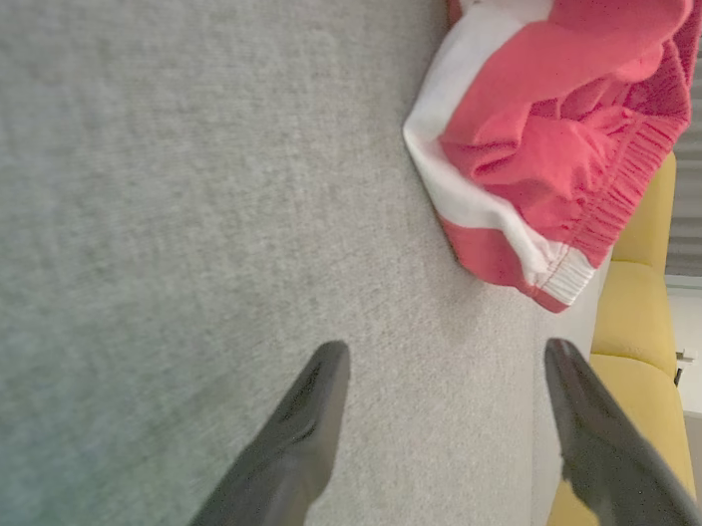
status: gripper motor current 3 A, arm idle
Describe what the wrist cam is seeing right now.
The gripper's two dark fingers are open over a grey fabric surface. A crumpled red and white garment with a gathered elastic edge lies near the top right. Yellow cushioned furniture is visible along the right edge.

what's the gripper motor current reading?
The gripper motor current is 3 A.

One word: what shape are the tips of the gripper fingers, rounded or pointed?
Rounded

Would point <174, 118> be more than 0.04 m from the camera in this shot?
yes

What's the camera depth reading for the point at <633, 335>? Use meters. A rough figure will do.
~1.69 m

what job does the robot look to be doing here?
Probably picking up clothing

